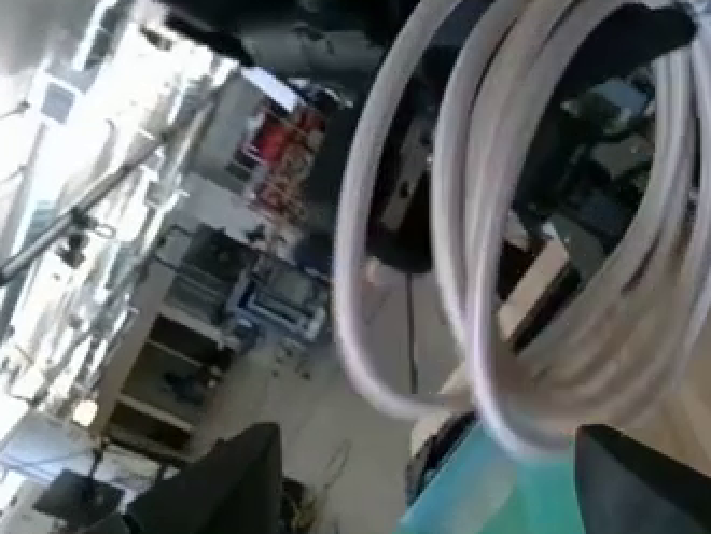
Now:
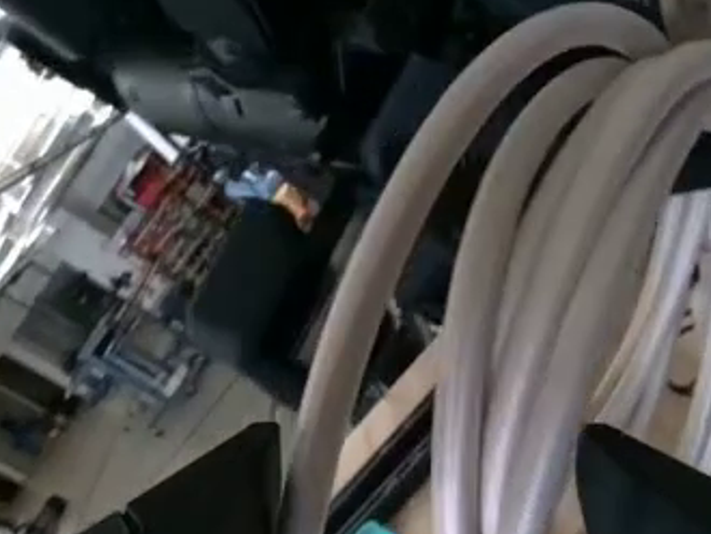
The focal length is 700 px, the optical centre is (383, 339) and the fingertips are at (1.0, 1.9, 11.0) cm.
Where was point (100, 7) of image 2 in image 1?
out of view
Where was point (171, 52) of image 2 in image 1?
[281, 14]
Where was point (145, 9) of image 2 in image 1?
out of view
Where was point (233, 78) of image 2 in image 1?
[319, 24]
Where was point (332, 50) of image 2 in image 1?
out of view
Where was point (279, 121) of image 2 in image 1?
[357, 52]
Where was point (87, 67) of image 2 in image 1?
[221, 36]
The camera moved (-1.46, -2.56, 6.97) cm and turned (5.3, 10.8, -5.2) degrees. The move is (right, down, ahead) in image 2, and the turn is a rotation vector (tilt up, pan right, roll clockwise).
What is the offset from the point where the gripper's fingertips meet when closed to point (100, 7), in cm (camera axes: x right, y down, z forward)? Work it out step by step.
Same point in image 1: out of view, so can't triangulate
Depth ≈ 19.6 cm
Right of the camera = (x − centre x) × depth ÷ focal length = (100 − 383) × 19.6 ÷ 700 = -7.9 cm
Down from the camera = (y − centre y) × depth ÷ focal length = (7 − 339) × 19.6 ÷ 700 = -9.3 cm
From the fingertips = (right, down, depth) − fingertips = (-7.9, -9.3, 19.6) − (1.0, 1.9, 11.0) = (-8.9, -11.2, 8.6) cm
Is that point where the fingertips would close? no
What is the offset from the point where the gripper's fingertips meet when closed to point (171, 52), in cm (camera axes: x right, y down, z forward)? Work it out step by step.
Same point in image 1: (281, 14)
Lens distortion: small, but the shift is too small to rely on once the turn is undone
Depth ≈ 20.8 cm
Right of the camera = (x − centre x) × depth ÷ focal length = (171 − 383) × 20.8 ÷ 700 = -6.3 cm
Down from the camera = (y − centre y) × depth ÷ focal length = (52 − 339) × 20.8 ÷ 700 = -8.5 cm
From the fingertips = (right, down, depth) − fingertips = (-6.3, -8.5, 20.8) − (1.0, 1.9, 11.0) = (-7.3, -10.4, 9.8) cm
Is that point where the fingertips would close? no
